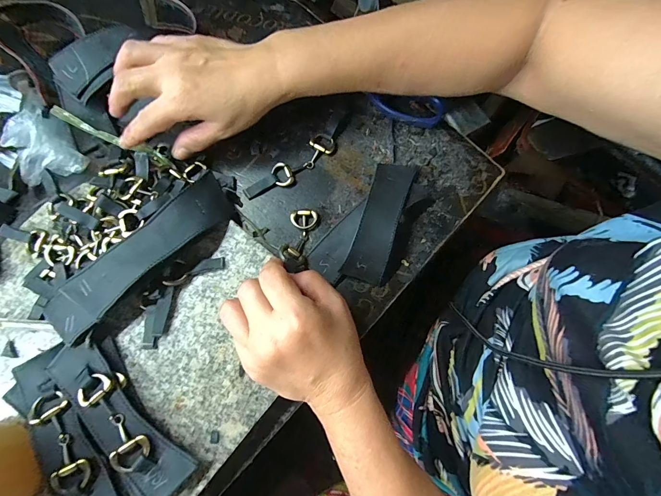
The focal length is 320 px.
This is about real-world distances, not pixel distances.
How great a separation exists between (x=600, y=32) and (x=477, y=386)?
0.941 ft

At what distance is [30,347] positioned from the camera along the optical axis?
0.861ft

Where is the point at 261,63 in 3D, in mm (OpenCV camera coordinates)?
(-55, -148, 260)

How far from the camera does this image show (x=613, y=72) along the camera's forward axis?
0.205 meters

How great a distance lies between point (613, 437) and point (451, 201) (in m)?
0.210

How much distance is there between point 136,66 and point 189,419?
11.37 inches

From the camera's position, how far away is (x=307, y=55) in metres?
0.260

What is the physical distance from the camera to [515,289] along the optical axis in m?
0.326

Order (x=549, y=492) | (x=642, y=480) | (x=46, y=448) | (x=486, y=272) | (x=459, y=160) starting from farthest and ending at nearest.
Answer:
1. (x=486, y=272)
2. (x=459, y=160)
3. (x=46, y=448)
4. (x=549, y=492)
5. (x=642, y=480)

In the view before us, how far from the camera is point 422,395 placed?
1.179 feet

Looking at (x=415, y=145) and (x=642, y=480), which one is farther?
(x=415, y=145)

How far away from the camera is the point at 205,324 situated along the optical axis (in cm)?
27.6

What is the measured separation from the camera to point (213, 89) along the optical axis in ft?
0.845

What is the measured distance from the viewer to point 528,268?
344mm

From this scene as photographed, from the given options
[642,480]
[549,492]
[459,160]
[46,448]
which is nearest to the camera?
[642,480]

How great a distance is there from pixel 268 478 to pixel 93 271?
414 mm

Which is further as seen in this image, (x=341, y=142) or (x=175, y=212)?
(x=341, y=142)

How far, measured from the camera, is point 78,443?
24.1cm

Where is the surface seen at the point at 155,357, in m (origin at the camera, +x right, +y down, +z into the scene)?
(-0.145, 0.091, 0.269)

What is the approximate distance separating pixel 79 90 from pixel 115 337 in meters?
0.228

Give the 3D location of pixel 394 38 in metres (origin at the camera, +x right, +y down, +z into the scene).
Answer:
(0.050, -0.164, 0.253)

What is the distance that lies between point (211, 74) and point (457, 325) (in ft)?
1.070
